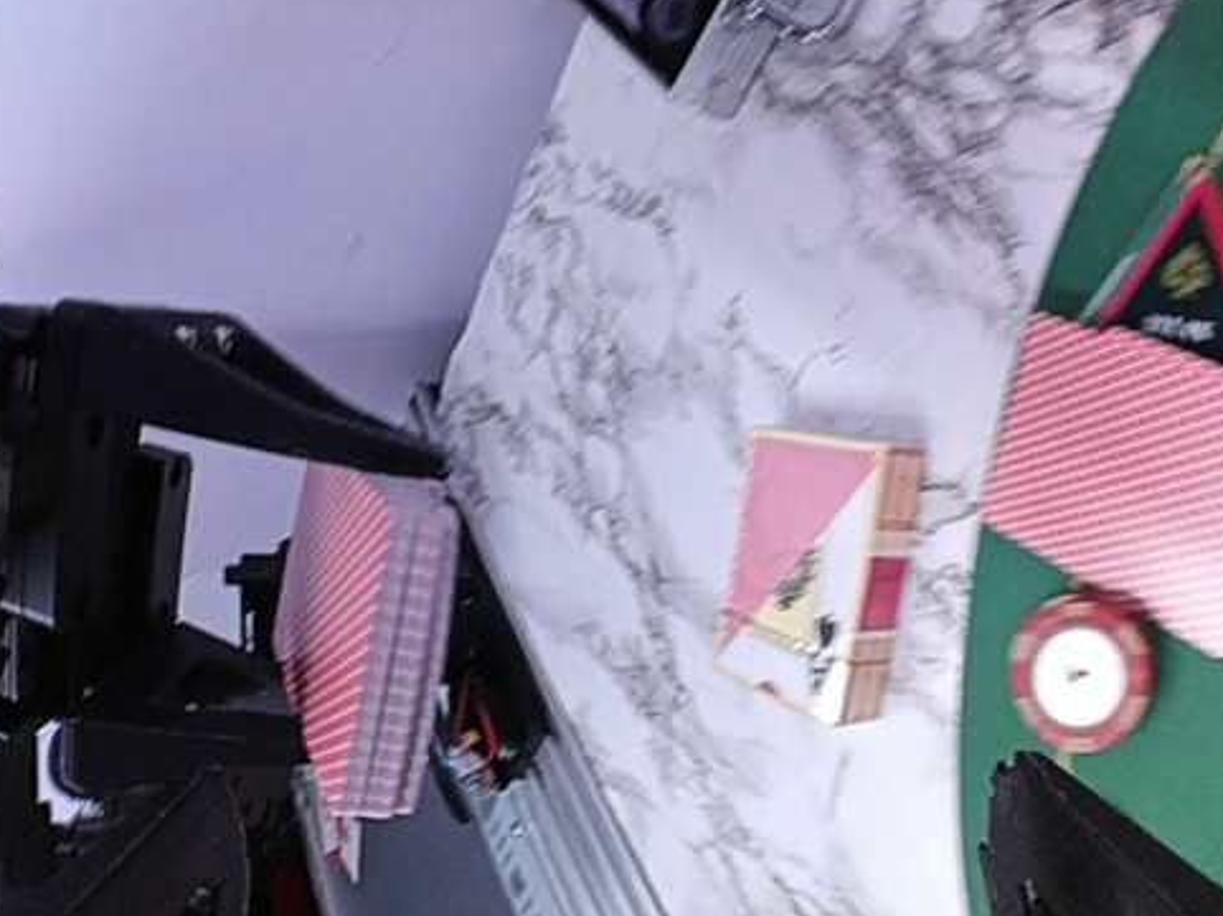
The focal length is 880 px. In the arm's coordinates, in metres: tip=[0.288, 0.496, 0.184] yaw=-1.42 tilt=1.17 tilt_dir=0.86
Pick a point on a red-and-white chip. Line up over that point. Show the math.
Red-and-white chip: pixel (1079, 658)
Spot straight below the gripper: (1171, 694)
Gap right in the image ≈ -0.021 m
Gap up in the image ≈ 0.012 m
Image right, in the arm's axes = (cos(yaw), sin(yaw)) = (cos(-1.42), sin(-1.42)) = (0.150, -0.989)
Image up, in the arm's axes = (-sin(yaw), cos(yaw)) = (0.989, 0.150)
Move = gap right × image right + gap up × image up = -0.021 × (0.150, -0.989) + 0.012 × (0.989, 0.150) = (0.009, 0.023) m
Target = tip + move = (0.288, 0.496) + (0.009, 0.023) = (0.297, 0.519) m
Length of the move = √(0.009² + 0.023²) = 0.025 m
Lined up before the move (within 0.02 m)? 0.025 ≥ 0.02, so no
